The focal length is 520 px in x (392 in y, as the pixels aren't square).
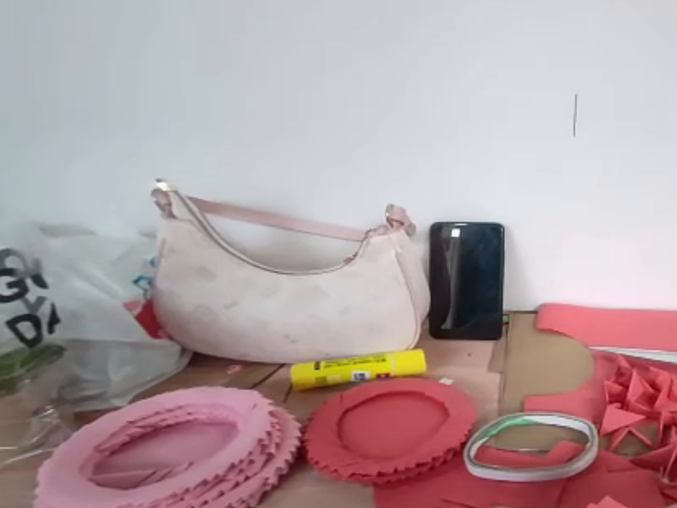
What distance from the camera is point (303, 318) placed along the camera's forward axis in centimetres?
50.5

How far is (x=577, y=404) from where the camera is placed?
375 millimetres

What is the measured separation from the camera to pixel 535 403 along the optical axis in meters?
0.390

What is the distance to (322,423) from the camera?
1.364ft

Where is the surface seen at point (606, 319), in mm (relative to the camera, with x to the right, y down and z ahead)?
(269, 88, 479)

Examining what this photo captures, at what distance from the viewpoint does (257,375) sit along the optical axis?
0.528m

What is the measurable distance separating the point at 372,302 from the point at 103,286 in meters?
0.214

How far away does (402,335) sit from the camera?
0.481m

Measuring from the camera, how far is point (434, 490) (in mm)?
331

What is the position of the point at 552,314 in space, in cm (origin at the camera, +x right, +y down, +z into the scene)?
(22.2, 8.5, 51.5)

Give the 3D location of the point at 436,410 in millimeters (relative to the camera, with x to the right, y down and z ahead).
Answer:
(74, 167, 402)

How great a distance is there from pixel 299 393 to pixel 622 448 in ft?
0.938

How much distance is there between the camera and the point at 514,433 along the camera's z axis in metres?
0.367

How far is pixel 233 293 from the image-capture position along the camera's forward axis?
1.723 feet
